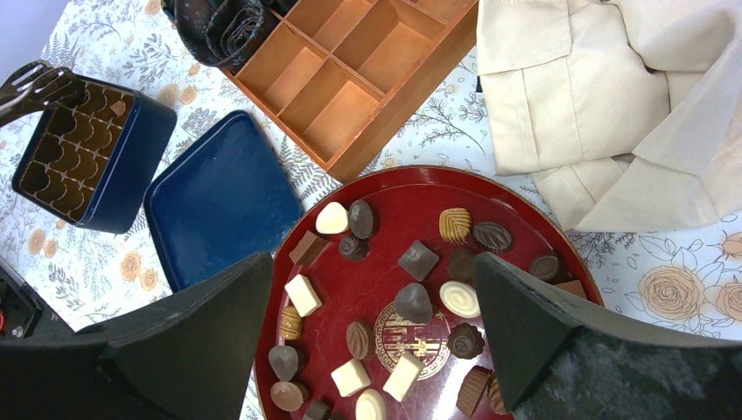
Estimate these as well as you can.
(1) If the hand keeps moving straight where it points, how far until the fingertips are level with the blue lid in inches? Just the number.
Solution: 8.2
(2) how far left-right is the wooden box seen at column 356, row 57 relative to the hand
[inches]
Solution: left by 0.7
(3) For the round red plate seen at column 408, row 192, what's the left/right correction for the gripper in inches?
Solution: right by 1.3
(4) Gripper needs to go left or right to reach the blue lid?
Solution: left
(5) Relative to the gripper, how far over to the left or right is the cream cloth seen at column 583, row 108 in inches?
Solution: right by 6.3
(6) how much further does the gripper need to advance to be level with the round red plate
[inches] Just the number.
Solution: 6.4
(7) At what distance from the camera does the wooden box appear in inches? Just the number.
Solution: 15.8
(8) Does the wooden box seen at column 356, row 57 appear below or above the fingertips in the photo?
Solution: above
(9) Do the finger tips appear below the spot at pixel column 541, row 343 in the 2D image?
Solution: no
